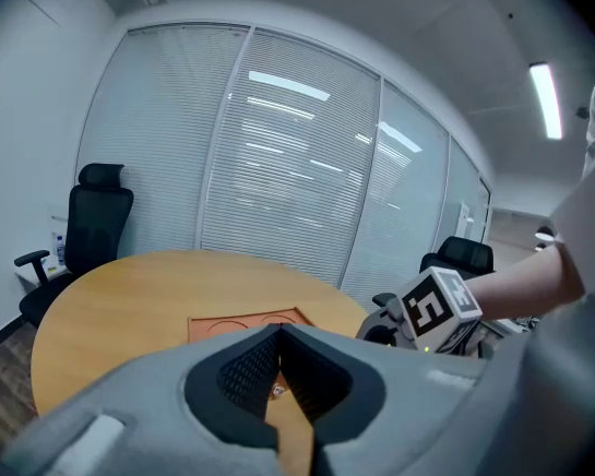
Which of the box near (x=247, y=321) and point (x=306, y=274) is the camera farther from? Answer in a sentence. Comparing how far the box near (x=247, y=321) and point (x=306, y=274) are from the camera, the farther is point (x=306, y=274).
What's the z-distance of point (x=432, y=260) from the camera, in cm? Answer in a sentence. Along the camera's viewing axis, point (x=432, y=260) is 94.3 centimetres out.
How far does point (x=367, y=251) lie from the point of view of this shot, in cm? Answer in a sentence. The camera is separated from point (x=367, y=251) by 133.9 centimetres.
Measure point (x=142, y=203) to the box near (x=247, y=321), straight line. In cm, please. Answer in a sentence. As the crow flies, point (x=142, y=203) to the box near (x=247, y=321) is 112.6 centimetres.
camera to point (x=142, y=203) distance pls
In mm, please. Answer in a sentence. Looking through the camera, point (x=142, y=203) is about 816 millimetres away.
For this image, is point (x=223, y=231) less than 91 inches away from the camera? yep
